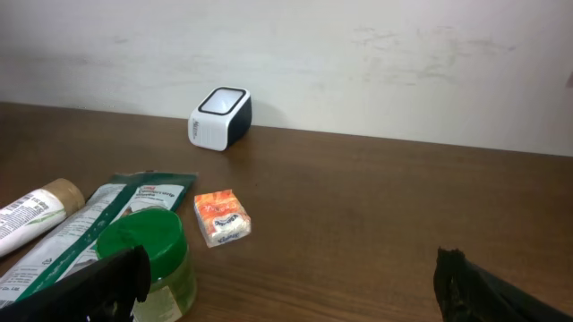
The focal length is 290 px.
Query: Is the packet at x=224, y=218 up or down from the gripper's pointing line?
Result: down
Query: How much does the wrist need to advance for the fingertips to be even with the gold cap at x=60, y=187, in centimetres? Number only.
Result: 23.8
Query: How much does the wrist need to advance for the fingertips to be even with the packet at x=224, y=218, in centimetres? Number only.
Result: 20.6
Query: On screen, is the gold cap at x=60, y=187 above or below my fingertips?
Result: above
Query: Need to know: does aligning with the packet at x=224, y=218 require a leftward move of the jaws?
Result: yes
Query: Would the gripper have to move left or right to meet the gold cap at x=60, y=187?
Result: left
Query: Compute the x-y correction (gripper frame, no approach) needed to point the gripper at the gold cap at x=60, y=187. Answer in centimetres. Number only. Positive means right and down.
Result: (-28.0, 10.9)
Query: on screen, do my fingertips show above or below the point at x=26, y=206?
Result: below
